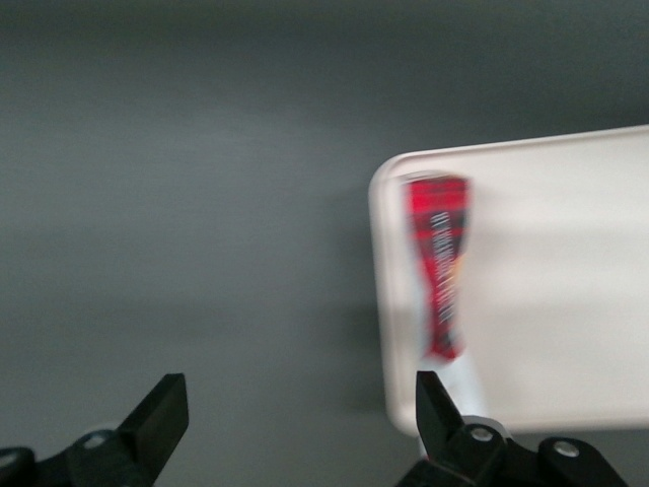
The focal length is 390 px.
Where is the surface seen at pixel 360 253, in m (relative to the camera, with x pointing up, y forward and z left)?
(-0.004, 0.361, -0.030)

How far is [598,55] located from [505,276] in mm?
196

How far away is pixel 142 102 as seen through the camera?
35.6 cm

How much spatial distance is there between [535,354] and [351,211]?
21.6 cm

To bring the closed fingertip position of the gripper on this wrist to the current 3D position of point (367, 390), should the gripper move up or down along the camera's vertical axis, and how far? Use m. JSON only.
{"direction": "down", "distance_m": 0.084}

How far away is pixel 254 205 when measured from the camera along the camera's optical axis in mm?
362

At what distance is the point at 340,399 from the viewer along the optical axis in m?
0.383

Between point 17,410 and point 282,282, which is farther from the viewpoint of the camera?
point 17,410

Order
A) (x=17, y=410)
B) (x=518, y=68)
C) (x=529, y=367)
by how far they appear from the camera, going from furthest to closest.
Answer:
(x=17, y=410)
(x=529, y=367)
(x=518, y=68)

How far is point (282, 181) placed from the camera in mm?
357

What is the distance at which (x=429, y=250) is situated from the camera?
327 mm

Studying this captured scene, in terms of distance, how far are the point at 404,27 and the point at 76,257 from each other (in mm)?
370

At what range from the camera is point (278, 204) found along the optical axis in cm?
36.0

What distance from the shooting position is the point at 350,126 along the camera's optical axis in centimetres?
34.5

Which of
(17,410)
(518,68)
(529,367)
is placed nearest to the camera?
(518,68)

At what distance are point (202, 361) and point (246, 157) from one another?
204 mm

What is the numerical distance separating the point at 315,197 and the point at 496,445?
28.1cm

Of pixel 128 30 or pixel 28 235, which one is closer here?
pixel 128 30

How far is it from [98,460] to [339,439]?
0.330 metres

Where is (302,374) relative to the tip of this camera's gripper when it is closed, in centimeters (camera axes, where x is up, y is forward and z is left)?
(-7.0, 21.9, 1.2)

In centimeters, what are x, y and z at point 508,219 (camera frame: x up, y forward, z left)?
(2.6, 34.6, -16.0)

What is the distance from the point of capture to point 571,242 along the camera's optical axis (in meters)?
0.345

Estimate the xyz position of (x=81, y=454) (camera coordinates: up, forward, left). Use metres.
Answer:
(-0.052, 0.100, 0.063)

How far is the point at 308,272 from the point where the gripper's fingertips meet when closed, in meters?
0.206

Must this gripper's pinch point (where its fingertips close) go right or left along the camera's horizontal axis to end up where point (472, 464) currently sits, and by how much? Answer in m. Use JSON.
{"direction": "right", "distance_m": 0.046}

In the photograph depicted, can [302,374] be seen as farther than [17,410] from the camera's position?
No

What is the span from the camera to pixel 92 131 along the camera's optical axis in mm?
363
